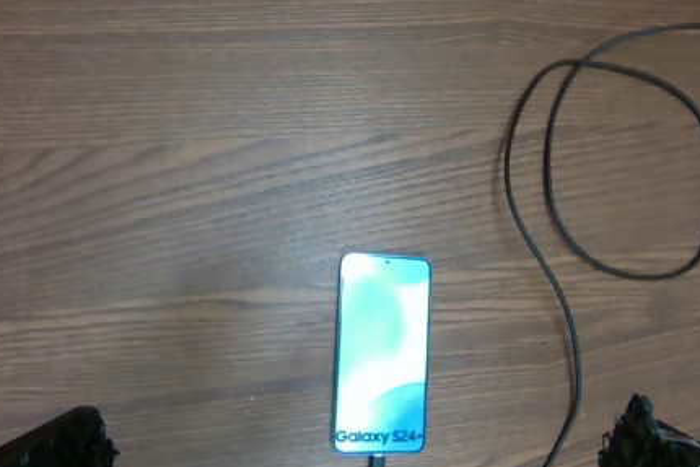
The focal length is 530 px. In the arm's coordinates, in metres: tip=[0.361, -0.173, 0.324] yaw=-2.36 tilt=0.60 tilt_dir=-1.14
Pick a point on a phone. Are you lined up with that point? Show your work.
Phone: at (385, 280)
Where the gripper would land if lowered straight down: (271, 336)
Error right in the image ≈ 0.090 m
Error up in the image ≈ 0.045 m
Image right, in the arm's axes = (cos(yaw), sin(yaw)) = (cos(-2.36), sin(-2.36)) = (-0.710, -0.704)
Image up, in the arm's axes = (-sin(yaw), cos(yaw)) = (0.704, -0.710)
Move = error right × image right + error up × image up = 0.090 × (-0.710, -0.704) + 0.045 × (0.704, -0.710) = (-0.032, -0.095) m
New position = tip + move = (0.361, -0.173) + (-0.032, -0.095) = (0.329, -0.268) m
Distance to move = √((-0.032)² + (-0.095)²) = 0.100 m
Lined up (within 0.02 m)? 0.100 ≥ 0.02, so no
